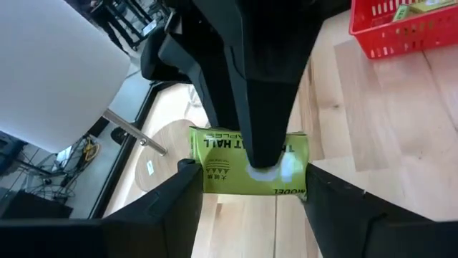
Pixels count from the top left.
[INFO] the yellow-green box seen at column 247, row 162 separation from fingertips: 1 centimetre.
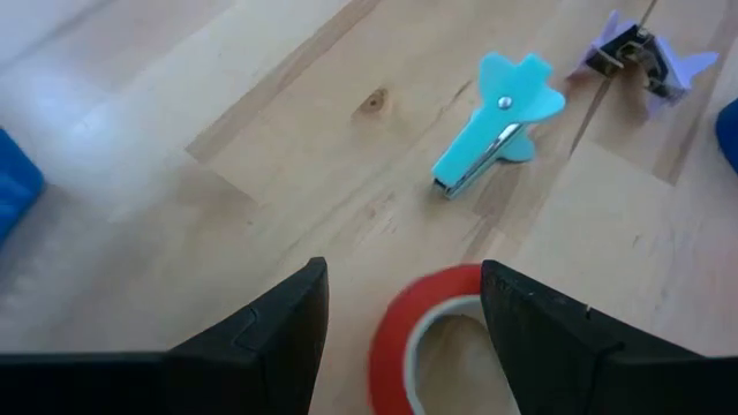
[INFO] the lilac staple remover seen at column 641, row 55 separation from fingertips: 16 centimetres.
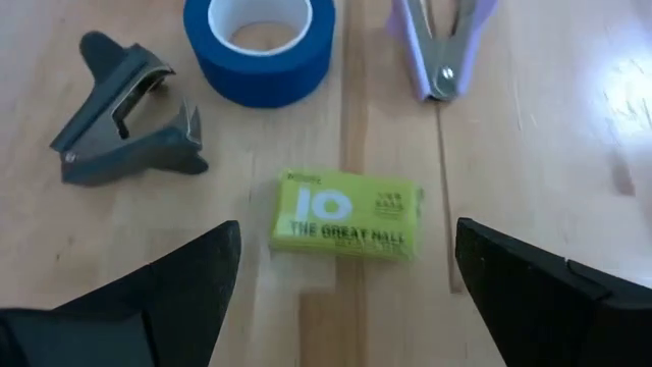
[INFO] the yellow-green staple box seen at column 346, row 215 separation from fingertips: 1 centimetre.
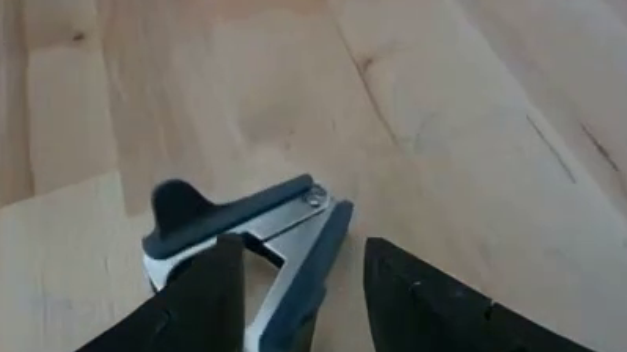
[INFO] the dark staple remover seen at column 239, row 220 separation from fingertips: 3 centimetres.
